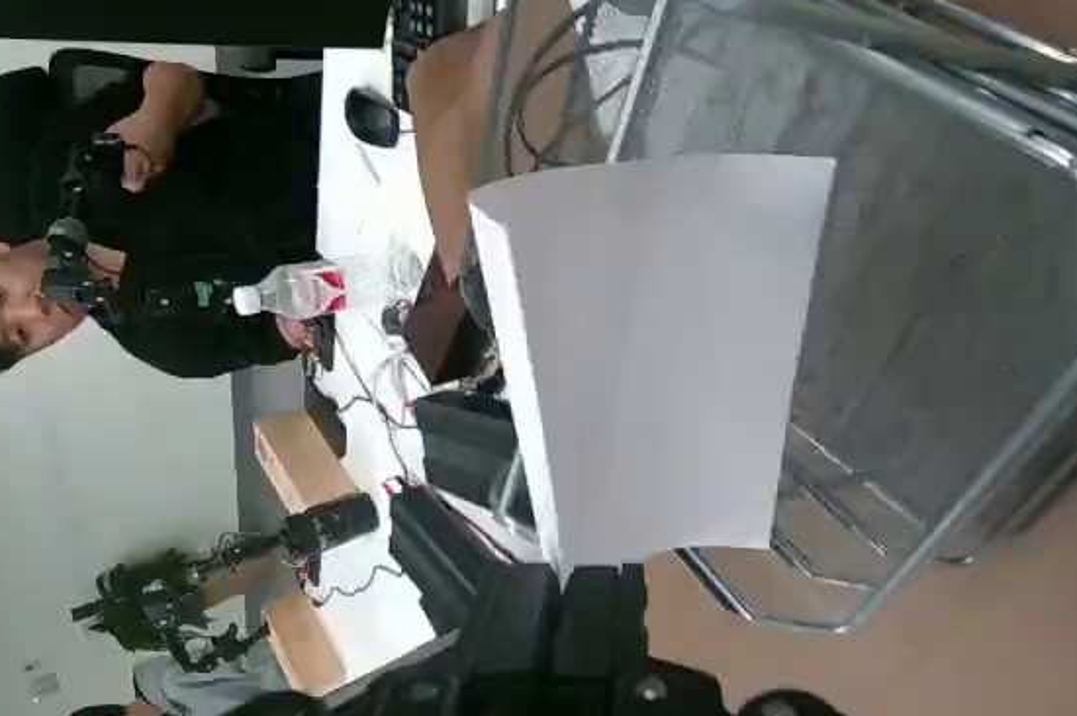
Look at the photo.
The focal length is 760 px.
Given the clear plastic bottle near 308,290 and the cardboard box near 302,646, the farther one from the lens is the cardboard box.
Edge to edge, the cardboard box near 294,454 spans 5.0in.
